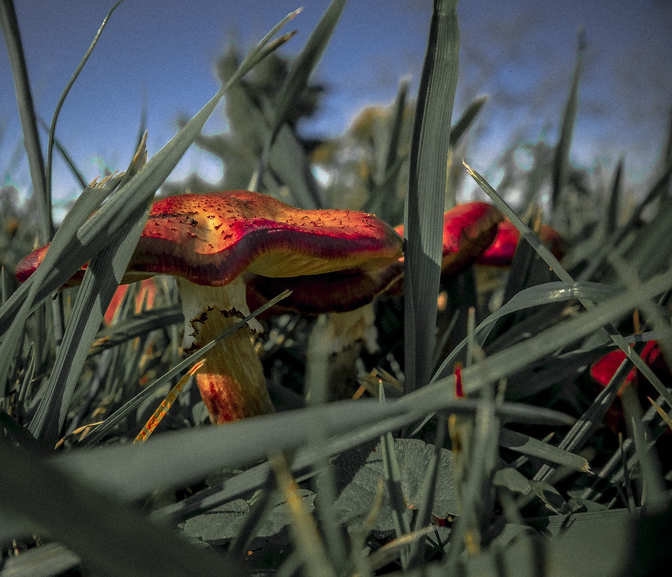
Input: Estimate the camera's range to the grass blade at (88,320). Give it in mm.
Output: 99
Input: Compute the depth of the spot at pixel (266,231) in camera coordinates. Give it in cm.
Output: 11.3
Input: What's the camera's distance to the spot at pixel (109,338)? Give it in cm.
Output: 14.2
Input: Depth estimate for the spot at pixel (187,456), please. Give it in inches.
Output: 2.3
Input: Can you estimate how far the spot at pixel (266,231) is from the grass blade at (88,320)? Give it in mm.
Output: 36
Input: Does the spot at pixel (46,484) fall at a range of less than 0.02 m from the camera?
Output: no
